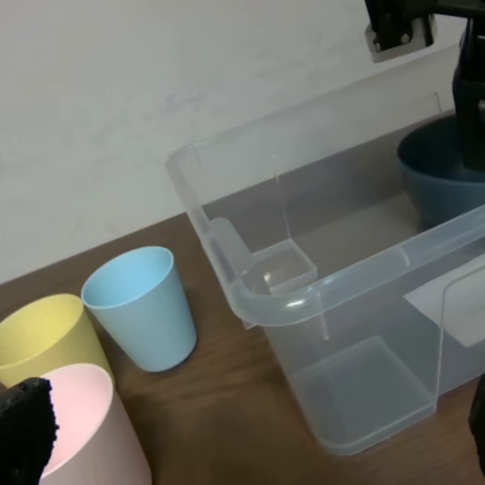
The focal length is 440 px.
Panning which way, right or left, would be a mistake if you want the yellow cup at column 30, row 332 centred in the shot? Right.
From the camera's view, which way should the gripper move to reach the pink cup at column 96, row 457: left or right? Left.
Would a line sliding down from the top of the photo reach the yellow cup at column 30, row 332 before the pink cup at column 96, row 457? Yes.
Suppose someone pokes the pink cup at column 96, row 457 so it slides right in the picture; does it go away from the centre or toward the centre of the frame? Toward the centre.
